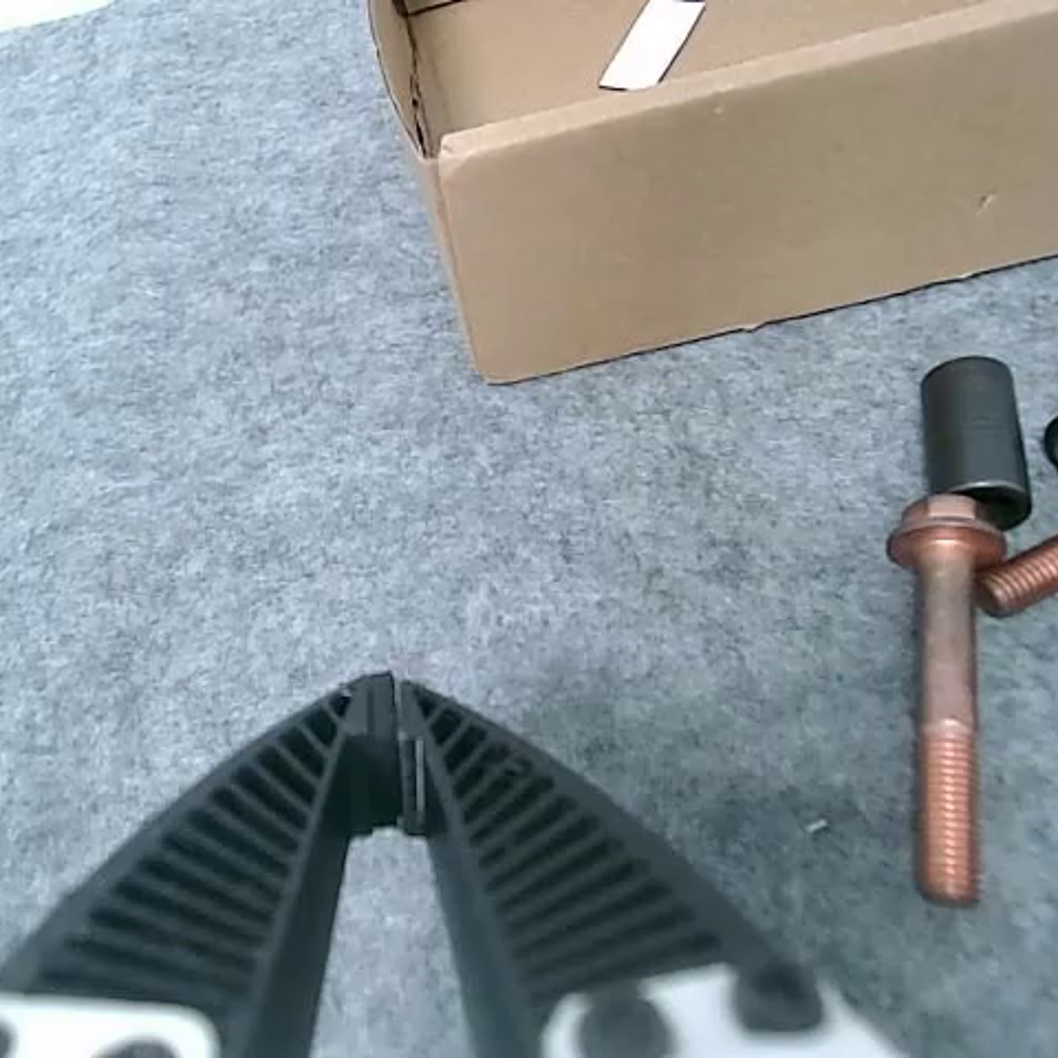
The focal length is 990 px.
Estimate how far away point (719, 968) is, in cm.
7.9
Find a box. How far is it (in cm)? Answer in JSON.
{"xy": [829, 153], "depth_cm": 20.1}
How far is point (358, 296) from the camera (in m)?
0.271
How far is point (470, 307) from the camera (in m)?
0.222
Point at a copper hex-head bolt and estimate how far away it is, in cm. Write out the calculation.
Pixel: (942, 538)
Opposite edges: (919, 886), (951, 497)
Apparent span = √((951 − 919)² + (886 − 497)²) = 390 px
Physical span ≈ 7.1 cm
Depth = focal length × physical span / apparent span = 990 × 7.1 / 390 = 18.0 cm
